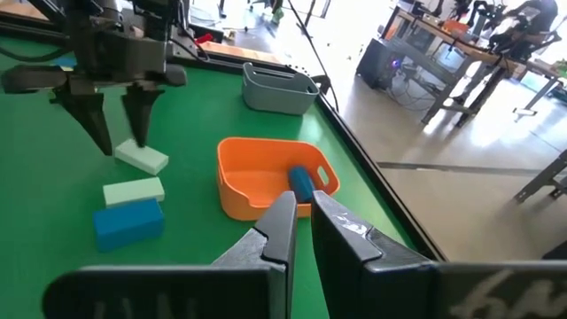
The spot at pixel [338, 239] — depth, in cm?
7.6 centimetres
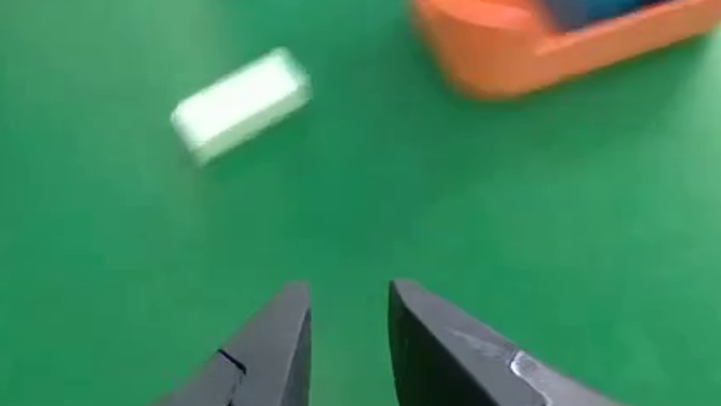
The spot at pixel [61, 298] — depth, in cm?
23.4 centimetres
